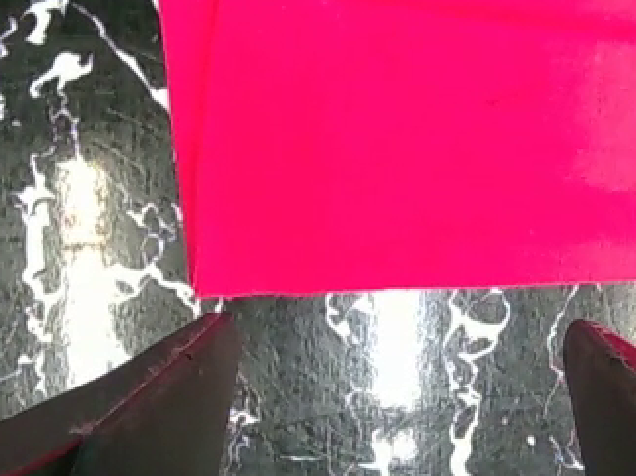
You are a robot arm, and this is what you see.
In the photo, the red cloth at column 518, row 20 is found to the right of the gripper.
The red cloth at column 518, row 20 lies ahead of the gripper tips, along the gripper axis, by 17.0 cm.
